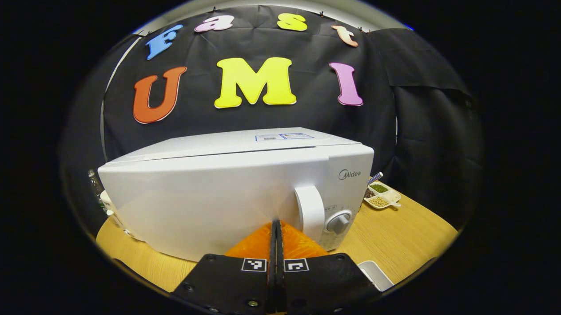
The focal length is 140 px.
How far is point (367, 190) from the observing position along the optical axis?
1.317 ft

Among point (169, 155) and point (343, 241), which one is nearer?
point (169, 155)

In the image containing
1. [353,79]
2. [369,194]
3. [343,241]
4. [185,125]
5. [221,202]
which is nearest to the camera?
[221,202]

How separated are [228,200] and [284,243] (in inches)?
2.60

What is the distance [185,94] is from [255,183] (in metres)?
0.58

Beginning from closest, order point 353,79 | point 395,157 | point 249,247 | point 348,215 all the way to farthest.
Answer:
point 249,247 < point 348,215 < point 353,79 < point 395,157

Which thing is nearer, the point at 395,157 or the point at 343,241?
the point at 343,241

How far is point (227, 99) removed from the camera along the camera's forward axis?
49.4 centimetres

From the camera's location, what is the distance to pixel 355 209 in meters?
0.16

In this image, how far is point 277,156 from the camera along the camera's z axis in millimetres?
120

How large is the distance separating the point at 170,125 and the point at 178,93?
0.16 m

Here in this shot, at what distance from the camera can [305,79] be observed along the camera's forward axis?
55.8 cm

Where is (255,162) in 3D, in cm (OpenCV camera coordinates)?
(-2.0, 0.4, 11.5)

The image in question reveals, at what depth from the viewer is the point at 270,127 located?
566 millimetres

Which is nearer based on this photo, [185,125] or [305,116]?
[185,125]

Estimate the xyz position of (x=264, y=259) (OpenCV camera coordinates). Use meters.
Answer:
(-0.010, 0.071, 0.065)

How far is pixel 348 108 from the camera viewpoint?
618mm

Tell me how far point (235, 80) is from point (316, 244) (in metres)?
0.63

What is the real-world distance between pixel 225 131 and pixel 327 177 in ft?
1.60

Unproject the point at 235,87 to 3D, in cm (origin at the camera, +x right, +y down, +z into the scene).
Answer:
(-18.3, -32.7, 49.1)

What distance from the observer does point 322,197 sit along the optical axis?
13.9cm

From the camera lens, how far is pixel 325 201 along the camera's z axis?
0.467ft

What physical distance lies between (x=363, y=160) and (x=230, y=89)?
0.56 meters
